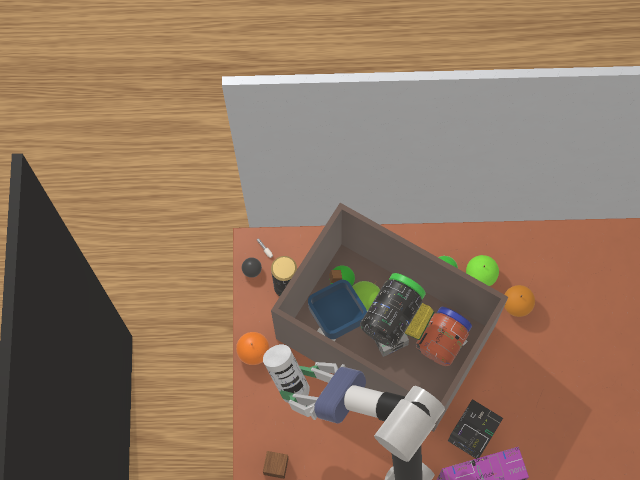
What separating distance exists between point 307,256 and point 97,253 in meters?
1.38

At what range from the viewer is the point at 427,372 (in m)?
2.64

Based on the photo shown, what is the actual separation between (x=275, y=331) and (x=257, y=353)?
0.190 feet

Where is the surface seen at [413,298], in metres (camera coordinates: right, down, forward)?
(0.181, 0.113, 2.466)

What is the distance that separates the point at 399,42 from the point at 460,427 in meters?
1.73

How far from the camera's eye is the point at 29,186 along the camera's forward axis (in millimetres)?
2413

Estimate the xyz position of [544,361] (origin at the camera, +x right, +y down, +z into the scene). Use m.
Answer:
(0.467, 0.253, 2.644)

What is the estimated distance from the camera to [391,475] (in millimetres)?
2467

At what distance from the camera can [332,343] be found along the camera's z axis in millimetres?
2436

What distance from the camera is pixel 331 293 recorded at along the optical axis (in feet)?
8.63

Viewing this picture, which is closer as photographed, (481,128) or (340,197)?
(481,128)

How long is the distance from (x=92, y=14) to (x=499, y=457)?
2.21 metres

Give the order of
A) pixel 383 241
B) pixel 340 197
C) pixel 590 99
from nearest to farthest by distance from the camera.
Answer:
pixel 383 241, pixel 590 99, pixel 340 197

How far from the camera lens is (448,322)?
2.58 metres

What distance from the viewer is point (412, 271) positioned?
2.62 metres

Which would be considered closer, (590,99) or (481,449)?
(481,449)

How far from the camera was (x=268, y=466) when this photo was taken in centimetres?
253.8
